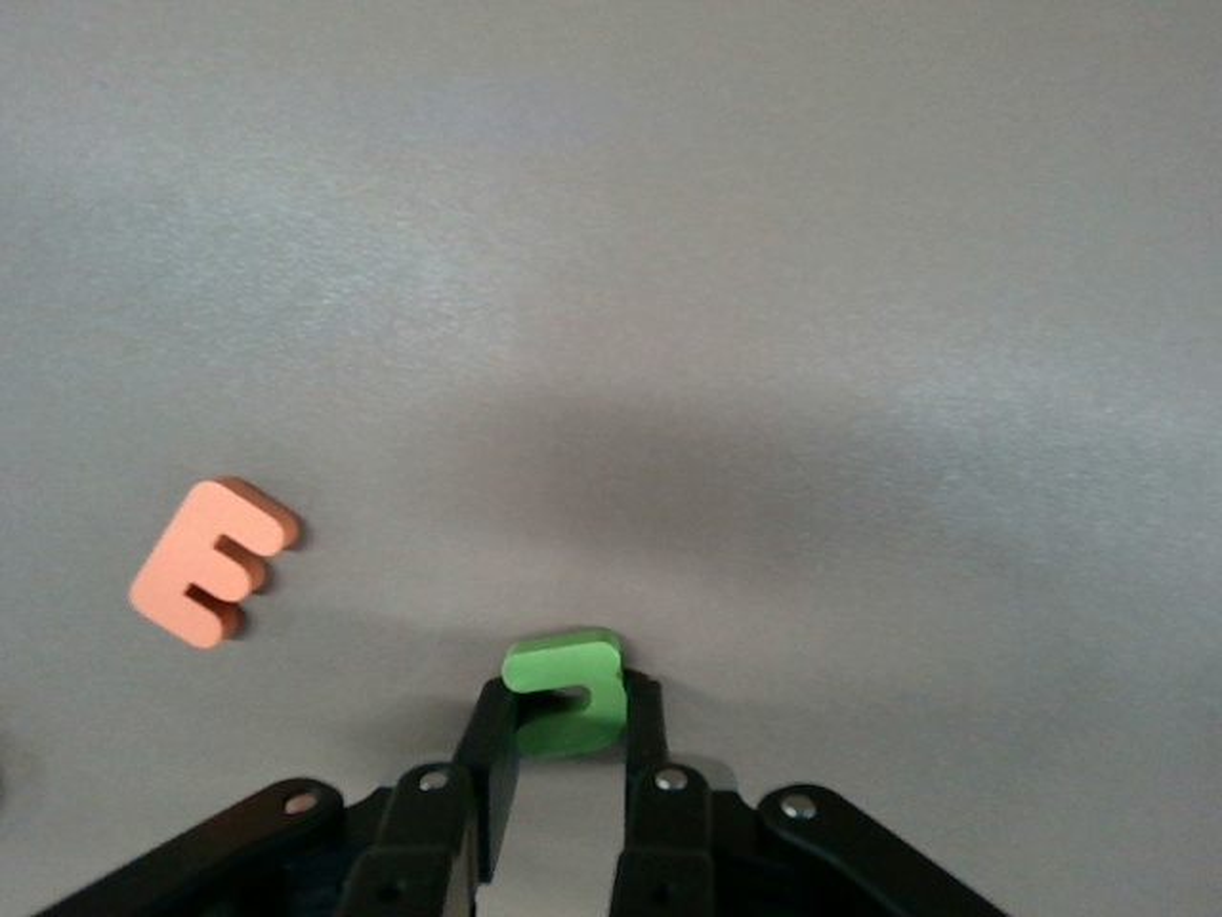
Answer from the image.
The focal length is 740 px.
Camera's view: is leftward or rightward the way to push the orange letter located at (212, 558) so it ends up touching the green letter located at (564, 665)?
rightward
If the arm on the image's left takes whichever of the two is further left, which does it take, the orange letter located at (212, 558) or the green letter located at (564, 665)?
the orange letter
